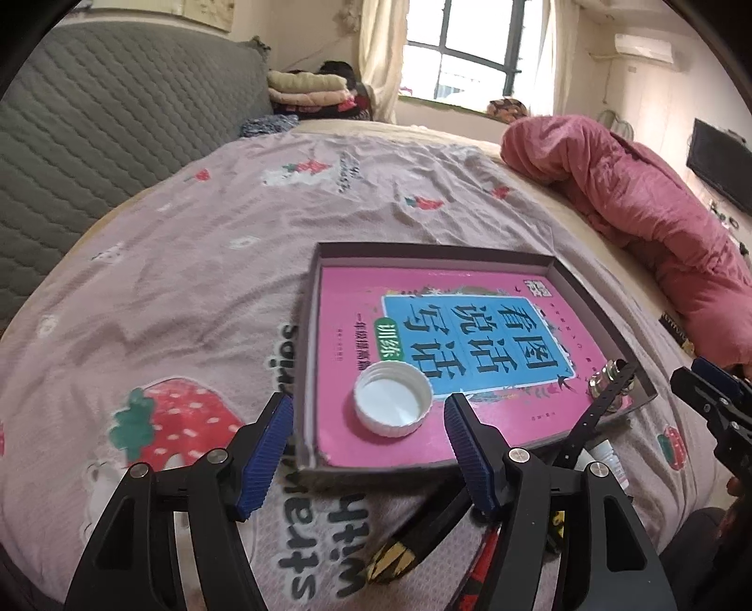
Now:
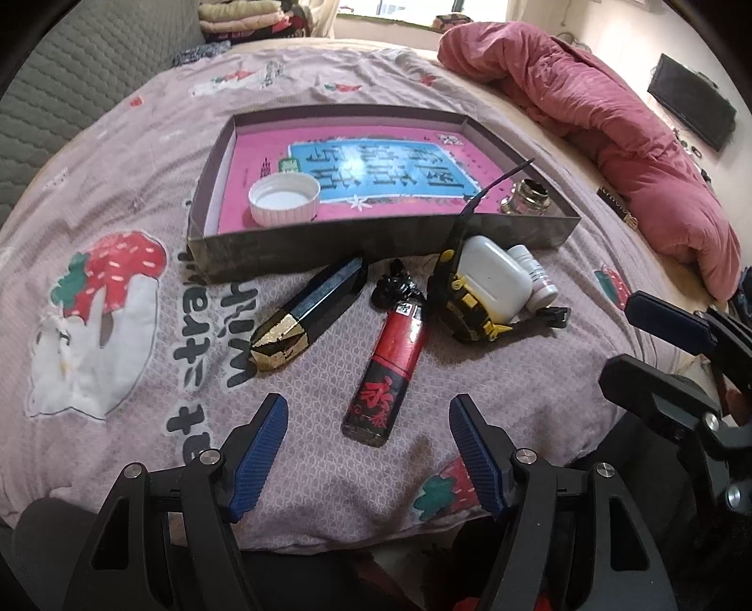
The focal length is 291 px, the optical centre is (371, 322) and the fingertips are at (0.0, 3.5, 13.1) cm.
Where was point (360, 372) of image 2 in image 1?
[458, 582]
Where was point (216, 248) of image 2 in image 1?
[330, 477]
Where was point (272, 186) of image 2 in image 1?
[377, 374]
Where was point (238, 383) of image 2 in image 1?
[348, 594]
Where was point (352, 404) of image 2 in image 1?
[448, 609]
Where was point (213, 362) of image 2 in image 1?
[325, 580]
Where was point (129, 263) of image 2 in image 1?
[209, 438]
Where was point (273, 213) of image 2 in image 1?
[385, 427]
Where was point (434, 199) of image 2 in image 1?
[533, 390]
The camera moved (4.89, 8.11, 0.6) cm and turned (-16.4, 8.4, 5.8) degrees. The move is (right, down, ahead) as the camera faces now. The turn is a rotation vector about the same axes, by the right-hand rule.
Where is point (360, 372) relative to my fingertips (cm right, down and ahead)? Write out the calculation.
In image 1: (458, 582)
Lens distortion: too large to triangulate
Depth ≈ 14.6 cm
Right of the camera = (x − centre x) × depth / focal length = (360 − 371) × 14.6 / 291 = -0.6 cm
Down from the camera = (y − centre y) × depth / focal length = (372 − 322) × 14.6 / 291 = 2.5 cm
From the fingertips = (right, down, depth) − fingertips = (-0.6, 2.5, 14.6) − (0.0, 3.5, 13.1) = (-0.6, -1.0, 1.5) cm
If I closed now, would that point be between the fingertips? no
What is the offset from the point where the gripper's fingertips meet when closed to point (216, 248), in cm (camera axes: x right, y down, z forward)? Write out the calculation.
In image 1: (330, 477)
Lens distortion: too large to triangulate
Depth ≈ 13.7 cm
Right of the camera ≈ -8.3 cm
Down from the camera ≈ -4.0 cm
From the fingertips = (right, down, depth) − fingertips = (-8.3, -4.0, 13.7) − (0.0, 3.5, 13.1) = (-8.3, -7.5, 0.6) cm
If I closed now, would that point be between the fingertips? no
